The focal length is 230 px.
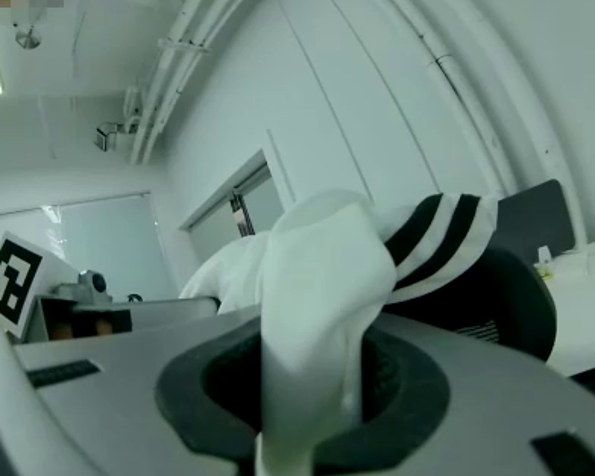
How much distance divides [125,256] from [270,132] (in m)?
2.540

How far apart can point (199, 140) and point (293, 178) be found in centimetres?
131.2

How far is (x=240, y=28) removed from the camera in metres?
1.259

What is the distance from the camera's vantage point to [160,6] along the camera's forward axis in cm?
127.0

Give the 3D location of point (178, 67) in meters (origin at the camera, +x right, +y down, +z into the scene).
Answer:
(-1.039, -1.371, 1.475)

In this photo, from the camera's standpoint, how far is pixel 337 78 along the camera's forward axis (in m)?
0.934

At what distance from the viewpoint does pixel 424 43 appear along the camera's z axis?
1.918 feet

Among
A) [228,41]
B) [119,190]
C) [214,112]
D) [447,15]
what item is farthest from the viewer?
[119,190]

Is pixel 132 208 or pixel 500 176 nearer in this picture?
pixel 500 176

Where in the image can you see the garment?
(314, 264)

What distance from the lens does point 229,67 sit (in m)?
1.455

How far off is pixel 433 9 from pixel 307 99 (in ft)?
2.483

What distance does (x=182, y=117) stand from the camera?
221.5 centimetres

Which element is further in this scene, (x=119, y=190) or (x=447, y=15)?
(x=119, y=190)

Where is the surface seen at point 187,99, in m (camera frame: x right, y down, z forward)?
(-1.219, -1.435, 2.055)

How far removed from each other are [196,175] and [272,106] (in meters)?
1.327

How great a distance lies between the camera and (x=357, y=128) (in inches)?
37.82

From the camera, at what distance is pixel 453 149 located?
0.721 metres
